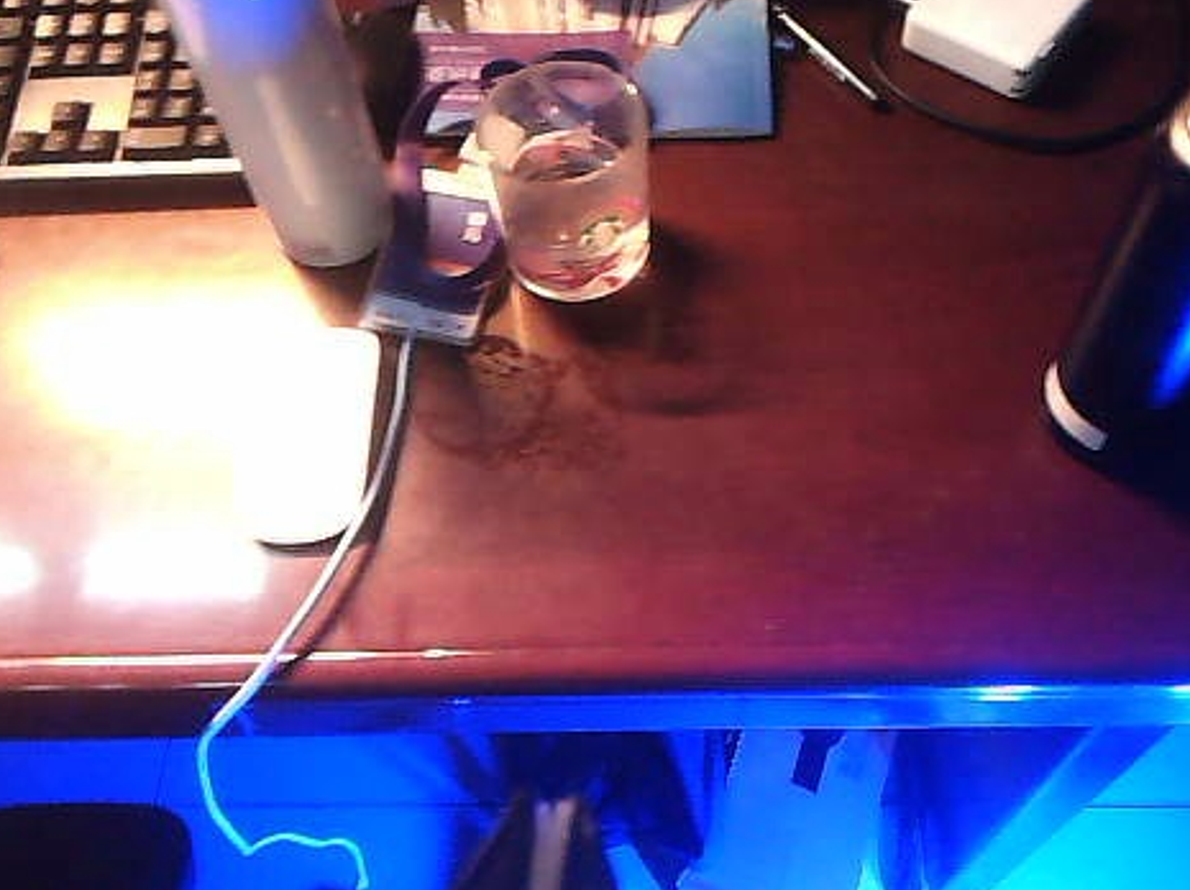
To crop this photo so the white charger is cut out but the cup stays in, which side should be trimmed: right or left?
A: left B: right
B

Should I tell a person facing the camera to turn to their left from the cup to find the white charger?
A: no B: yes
B

